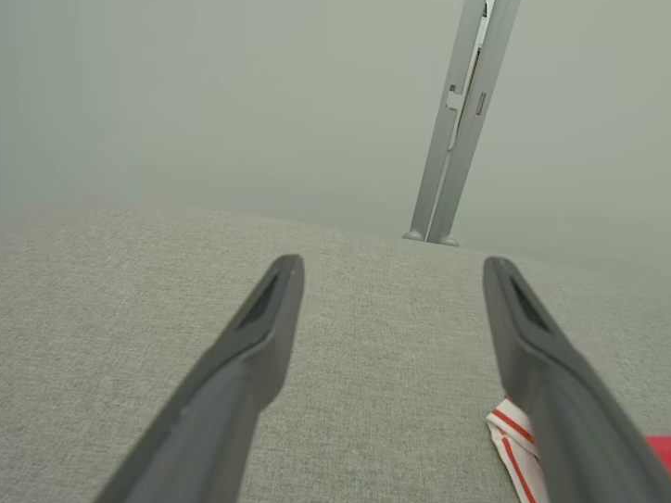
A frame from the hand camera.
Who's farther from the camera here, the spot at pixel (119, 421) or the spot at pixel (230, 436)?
the spot at pixel (119, 421)
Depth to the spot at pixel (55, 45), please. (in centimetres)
72.8 centimetres
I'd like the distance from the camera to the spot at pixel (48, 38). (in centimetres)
72.4 centimetres
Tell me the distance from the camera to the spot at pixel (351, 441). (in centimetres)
25.3 centimetres
